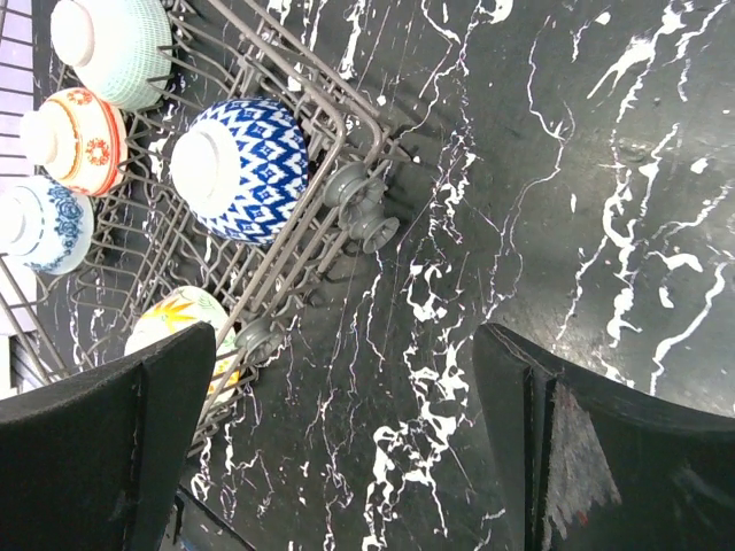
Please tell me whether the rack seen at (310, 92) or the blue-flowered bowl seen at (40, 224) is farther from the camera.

Of the rack seen at (310, 92) and the blue-flowered bowl seen at (40, 224), the one farther from the camera is the blue-flowered bowl.

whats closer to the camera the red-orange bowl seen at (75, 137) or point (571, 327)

Looking at the red-orange bowl seen at (75, 137) and point (571, 327), the camera sits closer to point (571, 327).

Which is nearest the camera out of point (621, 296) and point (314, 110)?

Of point (621, 296) and point (314, 110), the shallower in depth is point (621, 296).

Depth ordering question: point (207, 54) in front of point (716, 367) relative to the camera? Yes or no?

No

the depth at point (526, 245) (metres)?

Point (526, 245) has a depth from the camera of 0.270 meters.

